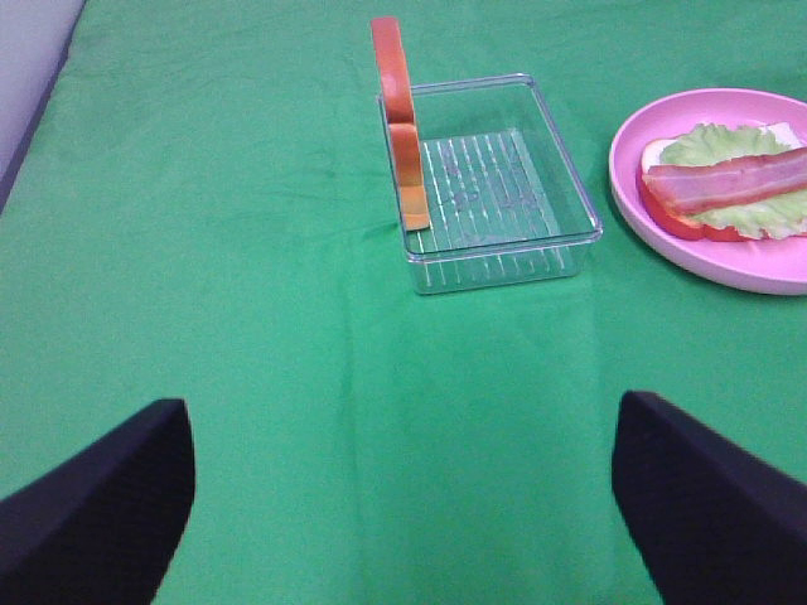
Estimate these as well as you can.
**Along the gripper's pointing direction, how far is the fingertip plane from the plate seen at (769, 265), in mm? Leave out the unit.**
309

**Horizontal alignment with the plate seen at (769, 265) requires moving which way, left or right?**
right

